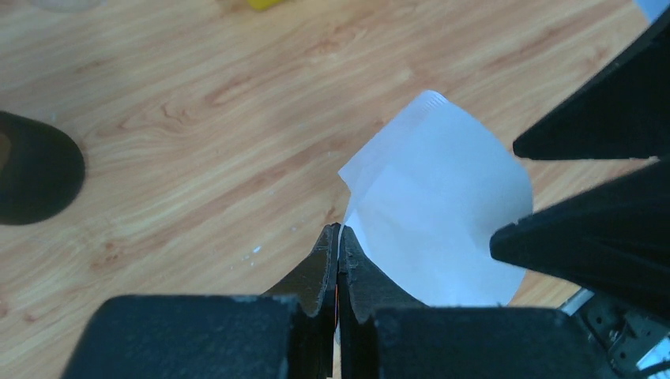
Which is farther from the spot the photo was taken from, the surface at column 208, row 87 or the sheet @ column 438, row 205?
A. the sheet @ column 438, row 205
B. the surface at column 208, row 87
Answer: B
Give me the range from the camera to the surface at column 347, row 91.
A. 0.359 meters
B. 0.182 meters
Answer: A
Distance of the surface at column 180, row 212 from the lens?
A. 0.156 meters
B. 0.079 meters
C. 0.308 meters
D. 0.040 meters
Answer: C
which is deeper the surface at column 408, row 244 or the surface at column 222, row 20
A. the surface at column 408, row 244
B. the surface at column 222, row 20
Answer: B
How much distance separates the camera from the surface at column 501, row 79?
A. 0.208 meters
B. 0.394 meters
Answer: B
Would you say the surface at column 383, row 63 lies more than 0.8 meters from where the camera is?
A. Yes
B. No
Answer: B
